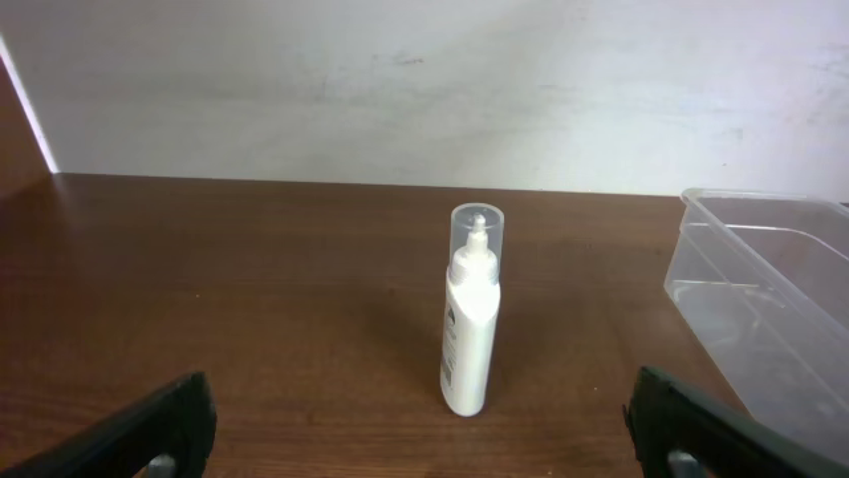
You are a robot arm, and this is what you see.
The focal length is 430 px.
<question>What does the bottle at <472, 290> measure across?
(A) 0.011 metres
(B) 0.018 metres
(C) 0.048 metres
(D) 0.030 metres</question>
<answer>D</answer>
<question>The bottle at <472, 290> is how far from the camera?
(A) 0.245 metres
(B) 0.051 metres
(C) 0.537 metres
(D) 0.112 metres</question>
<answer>A</answer>
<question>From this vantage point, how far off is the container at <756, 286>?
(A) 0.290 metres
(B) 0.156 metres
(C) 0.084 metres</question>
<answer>A</answer>
